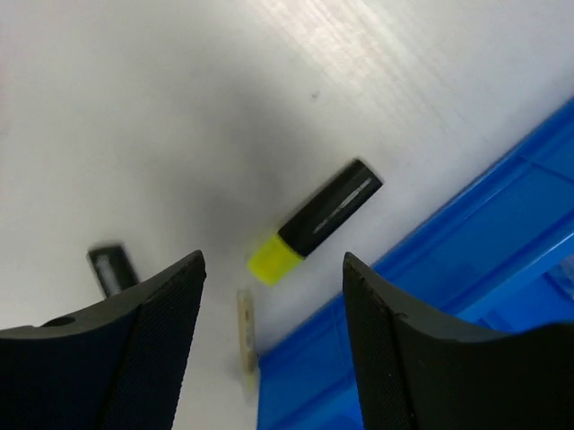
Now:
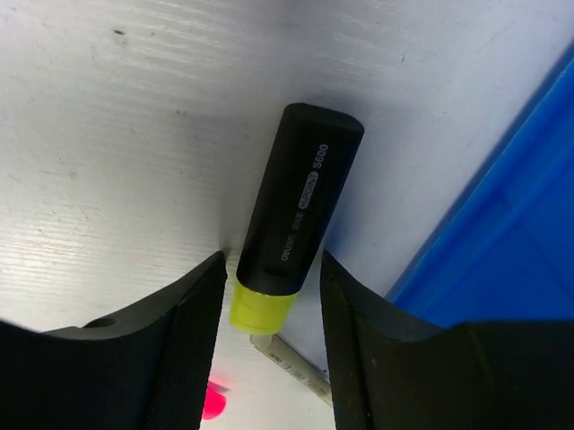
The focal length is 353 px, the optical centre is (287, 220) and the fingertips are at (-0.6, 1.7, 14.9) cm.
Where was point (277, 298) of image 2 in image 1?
[291, 257]
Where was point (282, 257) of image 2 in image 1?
[313, 230]
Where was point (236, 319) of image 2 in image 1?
[259, 262]
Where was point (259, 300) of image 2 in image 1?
[284, 252]
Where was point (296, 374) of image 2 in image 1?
[248, 340]
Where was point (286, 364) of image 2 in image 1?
[248, 326]
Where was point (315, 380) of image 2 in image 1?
[253, 352]
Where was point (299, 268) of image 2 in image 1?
[316, 242]
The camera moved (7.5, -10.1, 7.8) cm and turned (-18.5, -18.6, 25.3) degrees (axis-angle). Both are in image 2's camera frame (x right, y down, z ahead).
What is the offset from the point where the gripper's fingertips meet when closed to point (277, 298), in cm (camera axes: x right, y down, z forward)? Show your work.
In image 1: (291, 257)
Lens distortion: small
Corrected for the turn = (291, 257) rotated by (18.5, 18.6, -25.3) degrees = (399, 110)
Parallax in y = 110 − 298 = -188 px
Pixels from centre = 110 − 220 = -110 px
Depth = (focal length × move down − pixels from centre × move ahead) ÷ parallax = (353 × (-10.1) − (-110) × 7.8) ÷ (-188) = (-3565.3 − (-858)) ÷ (-188) = -2707.3 ÷ (-188) = 14.4 cm
Right of the camera = (x − centre x) × depth ÷ focal length = (277 − 287) × 14.4 ÷ 353 = -0.4 cm
Down from the camera = (y − centre y) × depth ÷ focal length = (298 − 220) × 14.4 ÷ 353 = 3.2 cm
From the fingertips = (right, down, depth) − fingertips = (-0.4, 3.2, 14.4) − (-0.6, 1.7, 14.9) = (0.2, 1.5, -0.5) cm
Between the fingers? yes
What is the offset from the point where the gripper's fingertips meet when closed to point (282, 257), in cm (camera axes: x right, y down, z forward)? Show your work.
In image 1: (313, 230)
Lens distortion: small
Corrected for the turn = (313, 230) rotated by (18.5, 18.6, -25.3) degrees = (412, 70)
Parallax in y = 70 − 257 = -187 px
Pixels from centre = 70 − 220 = -150 px
Depth = (focal length × move down − pixels from centre × move ahead) ÷ parallax = (353 × (-10.1) − (-150) × 7.8) ÷ (-187) = (-3565.3 − (-1170)) ÷ (-187) = -2395.3 ÷ (-187) = 12.8 cm
Right of the camera = (x − centre x) × depth ÷ focal length = (282 − 287) × 12.8 ÷ 353 = -0.2 cm
Down from the camera = (y − centre y) × depth ÷ focal length = (257 − 220) × 12.8 ÷ 353 = 1.3 cm
From the fingertips = (right, down, depth) − fingertips = (-0.2, 1.3, 12.8) − (-0.6, 1.7, 14.9) = (0.4, -0.4, -2.1) cm
Between the fingers? no
